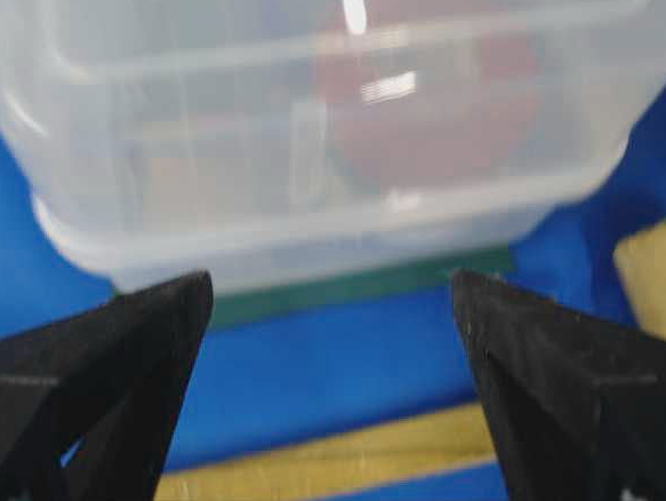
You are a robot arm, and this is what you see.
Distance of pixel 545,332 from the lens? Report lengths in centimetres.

11.1 centimetres

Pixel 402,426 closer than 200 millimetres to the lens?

no

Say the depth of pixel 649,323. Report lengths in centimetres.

27.3 centimetres

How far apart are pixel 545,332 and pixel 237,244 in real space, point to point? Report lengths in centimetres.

14.4 centimetres

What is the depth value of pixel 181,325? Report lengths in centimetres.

14.2 centimetres

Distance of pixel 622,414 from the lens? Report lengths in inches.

3.4 inches

